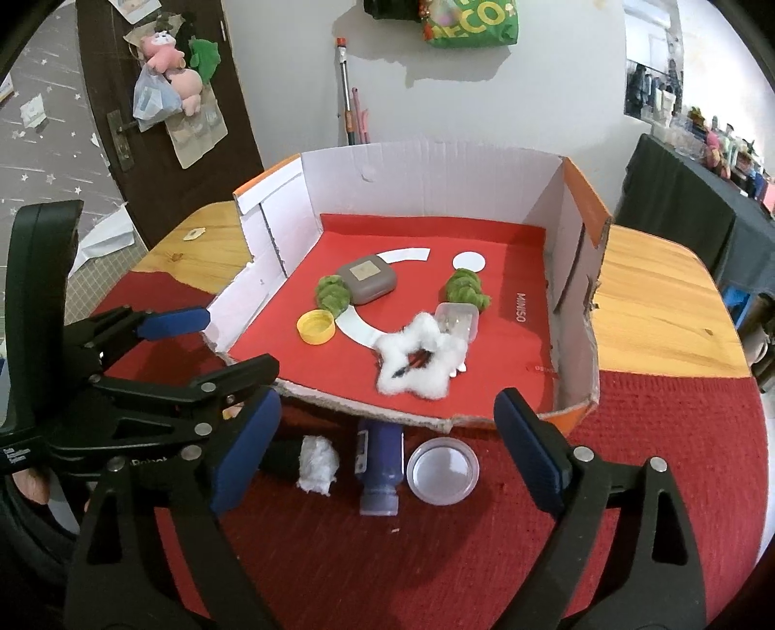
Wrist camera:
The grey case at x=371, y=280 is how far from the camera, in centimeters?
Around 25.5 cm.

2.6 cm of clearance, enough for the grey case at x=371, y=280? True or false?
False.

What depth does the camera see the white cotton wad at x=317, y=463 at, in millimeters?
Around 151 mm.

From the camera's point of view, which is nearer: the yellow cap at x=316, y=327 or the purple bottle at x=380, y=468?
The purple bottle.

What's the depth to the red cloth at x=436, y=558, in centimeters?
Around 12.0 cm.

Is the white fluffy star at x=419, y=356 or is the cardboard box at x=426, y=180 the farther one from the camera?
The cardboard box.

